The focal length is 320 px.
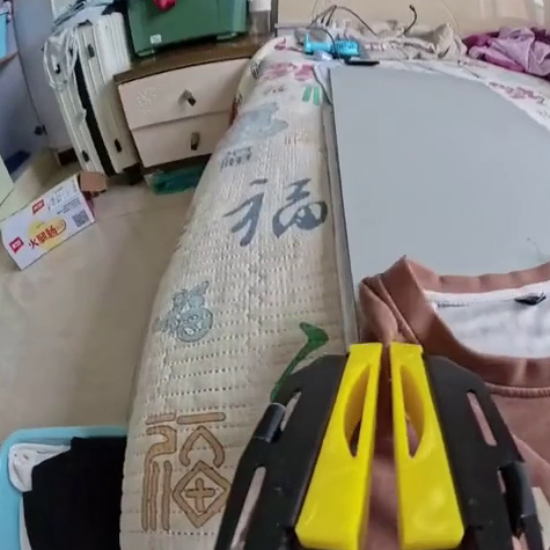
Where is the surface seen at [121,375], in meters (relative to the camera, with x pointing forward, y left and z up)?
(0.773, 0.400, -0.227)

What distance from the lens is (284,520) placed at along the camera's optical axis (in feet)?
0.19

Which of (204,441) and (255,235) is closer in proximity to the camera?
(204,441)

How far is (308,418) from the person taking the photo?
0.08 meters

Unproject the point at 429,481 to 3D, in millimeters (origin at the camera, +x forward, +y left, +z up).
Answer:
(57, -32, -46)

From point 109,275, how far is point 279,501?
3.694 feet

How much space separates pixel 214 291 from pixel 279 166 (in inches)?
7.85

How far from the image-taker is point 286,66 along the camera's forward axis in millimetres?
783

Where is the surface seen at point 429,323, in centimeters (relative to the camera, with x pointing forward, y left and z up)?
(16.7, -8.6, -2.6)

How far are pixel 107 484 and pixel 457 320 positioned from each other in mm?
391

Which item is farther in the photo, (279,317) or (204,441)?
(279,317)

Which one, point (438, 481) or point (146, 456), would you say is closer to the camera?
point (438, 481)

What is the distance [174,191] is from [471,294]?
1.27 meters

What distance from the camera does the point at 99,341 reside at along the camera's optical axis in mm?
863

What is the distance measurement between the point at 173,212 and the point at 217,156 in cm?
78.7

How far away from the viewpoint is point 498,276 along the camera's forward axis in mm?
207

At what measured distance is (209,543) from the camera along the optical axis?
0.454 feet

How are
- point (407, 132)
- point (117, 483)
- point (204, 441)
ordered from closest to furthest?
point (204, 441) → point (117, 483) → point (407, 132)

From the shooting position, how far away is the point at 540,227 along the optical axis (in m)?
0.25

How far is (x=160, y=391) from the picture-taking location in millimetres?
220

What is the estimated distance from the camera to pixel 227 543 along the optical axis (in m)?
0.06

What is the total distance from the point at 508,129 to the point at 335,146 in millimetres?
345

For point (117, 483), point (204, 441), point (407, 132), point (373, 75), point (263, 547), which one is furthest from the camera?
point (373, 75)
